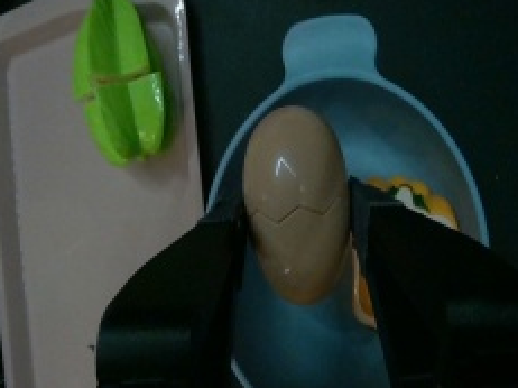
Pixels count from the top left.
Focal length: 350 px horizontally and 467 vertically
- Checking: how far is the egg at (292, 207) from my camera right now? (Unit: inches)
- Roughly 4.5 inches
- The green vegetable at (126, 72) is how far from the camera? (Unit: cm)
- Roughly 18.2 centimetres
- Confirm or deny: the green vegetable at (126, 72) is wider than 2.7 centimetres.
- Yep
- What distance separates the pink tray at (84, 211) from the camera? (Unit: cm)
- Roughly 22.6 centimetres
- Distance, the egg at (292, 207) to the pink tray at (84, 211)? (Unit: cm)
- Roughly 17.3 centimetres
